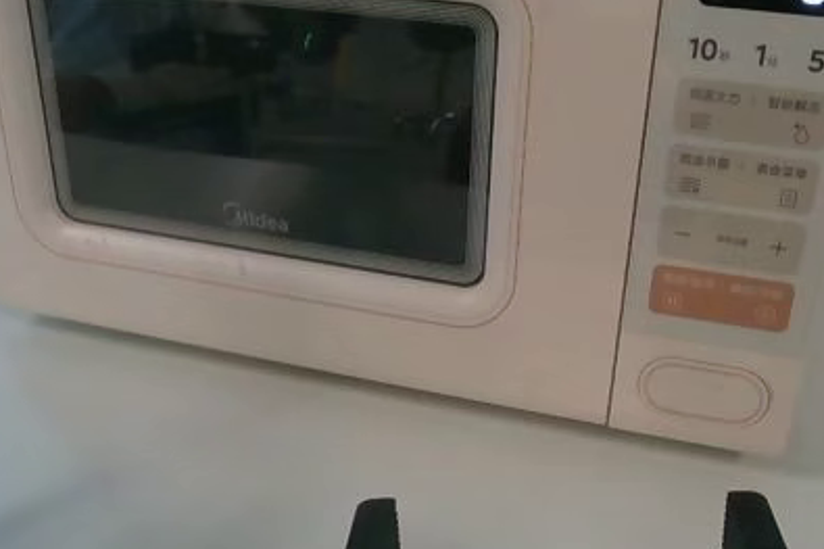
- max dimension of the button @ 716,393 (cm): 6
